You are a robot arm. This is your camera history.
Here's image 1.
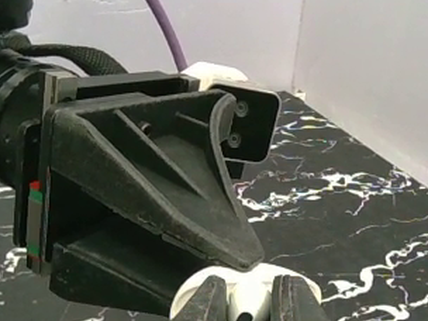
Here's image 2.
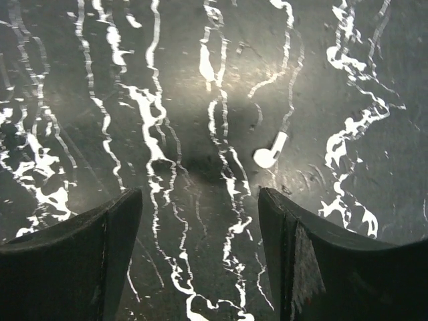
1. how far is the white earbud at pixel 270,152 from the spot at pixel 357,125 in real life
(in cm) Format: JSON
{"estimate_cm": 7.5}
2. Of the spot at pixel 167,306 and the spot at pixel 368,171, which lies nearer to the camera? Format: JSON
{"estimate": "spot at pixel 368,171"}
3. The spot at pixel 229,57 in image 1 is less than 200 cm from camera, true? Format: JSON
{"estimate": true}
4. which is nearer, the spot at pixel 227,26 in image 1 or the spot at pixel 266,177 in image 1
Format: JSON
{"estimate": "spot at pixel 266,177 in image 1"}
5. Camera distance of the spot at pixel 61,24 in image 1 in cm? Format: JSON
{"estimate_cm": 68.4}
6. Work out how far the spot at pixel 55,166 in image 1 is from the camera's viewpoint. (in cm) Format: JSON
{"estimate_cm": 19.4}
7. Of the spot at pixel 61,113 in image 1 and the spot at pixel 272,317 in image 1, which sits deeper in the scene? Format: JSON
{"estimate": "spot at pixel 61,113 in image 1"}
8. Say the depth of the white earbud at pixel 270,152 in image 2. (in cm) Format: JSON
{"estimate_cm": 21.5}
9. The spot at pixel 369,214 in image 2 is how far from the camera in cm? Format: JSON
{"estimate_cm": 22.8}
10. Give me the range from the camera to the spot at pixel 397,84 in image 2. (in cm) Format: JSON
{"estimate_cm": 20.5}
